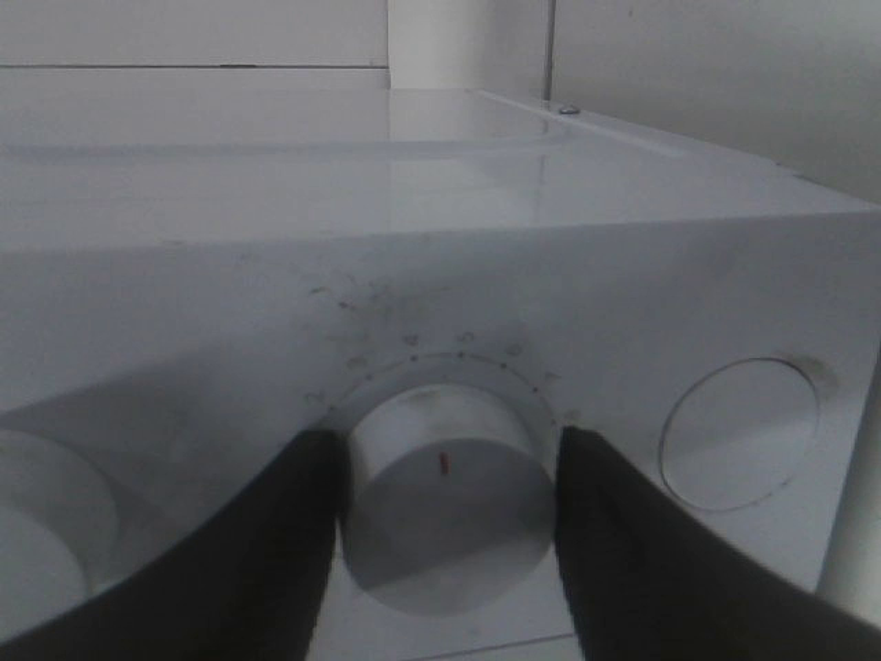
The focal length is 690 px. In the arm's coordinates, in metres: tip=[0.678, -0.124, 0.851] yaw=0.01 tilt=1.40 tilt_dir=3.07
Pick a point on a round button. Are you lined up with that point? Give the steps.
Round button: pixel (737, 434)
Going straight down, the gripper lands at: (441, 482)
Offset right in the picture ≈ -0.008 m, after correcting for the viewing angle (in raw pixels, the point is right of the landing spot)
Offset up in the picture ≈ 0.000 m
Picture right, in the arm's axes = (cos(yaw), sin(yaw)) = (cos(0.01), sin(0.01)) = (1.000, 0.010)
Picture up, in the arm's axes = (-sin(yaw), cos(yaw)) = (-0.010, 1.000)
Move = offset right · picture right + offset up · picture up = -0.008 · (1.000, 0.010) + 0.000 · (-0.010, 1.000) = (-0.008, 0.000) m
New position = tip + move = (0.678, -0.124) + (-0.008, 0.000) = (0.670, -0.124) m
Distance to move = √((-0.008)² + 0.000²) = 0.008 m
Lined up (within 0.02 m)? 0.008 < 0.02, so yes
